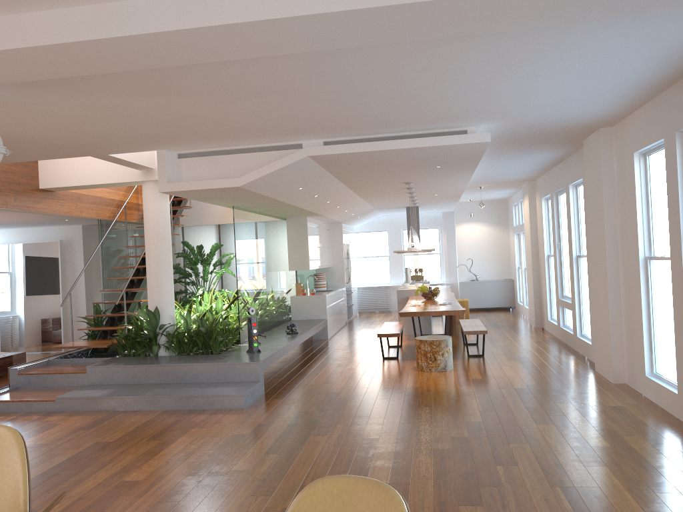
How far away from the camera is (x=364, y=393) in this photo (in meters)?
6.42

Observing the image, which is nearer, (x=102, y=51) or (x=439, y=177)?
(x=102, y=51)

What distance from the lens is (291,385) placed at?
703 cm

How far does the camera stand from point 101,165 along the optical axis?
24.6 feet

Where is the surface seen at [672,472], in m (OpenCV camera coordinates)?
(2.12, 1.38, 3.78)

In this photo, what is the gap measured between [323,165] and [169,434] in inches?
127

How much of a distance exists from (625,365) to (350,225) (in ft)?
29.2

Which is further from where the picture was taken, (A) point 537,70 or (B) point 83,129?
(B) point 83,129

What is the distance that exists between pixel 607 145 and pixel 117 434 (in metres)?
5.65

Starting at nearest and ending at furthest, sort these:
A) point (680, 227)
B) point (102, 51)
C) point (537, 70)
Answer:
point (102, 51)
point (537, 70)
point (680, 227)

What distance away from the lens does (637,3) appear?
2.83 metres

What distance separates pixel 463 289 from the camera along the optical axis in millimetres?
14545

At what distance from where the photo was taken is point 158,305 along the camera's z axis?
24.4 feet

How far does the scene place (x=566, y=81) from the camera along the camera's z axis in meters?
4.39

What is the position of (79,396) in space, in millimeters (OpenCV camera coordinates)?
(-2795, 1495, 6298)

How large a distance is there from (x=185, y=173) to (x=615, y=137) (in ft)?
14.8

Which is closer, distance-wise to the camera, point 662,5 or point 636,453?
point 662,5

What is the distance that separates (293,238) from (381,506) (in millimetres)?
9183

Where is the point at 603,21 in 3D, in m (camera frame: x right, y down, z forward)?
(1.44, -1.29, 3.26)

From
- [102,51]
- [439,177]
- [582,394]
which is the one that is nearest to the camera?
[102,51]

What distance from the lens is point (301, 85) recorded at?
13.6 feet

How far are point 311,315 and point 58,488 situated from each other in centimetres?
700

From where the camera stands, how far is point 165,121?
497 cm
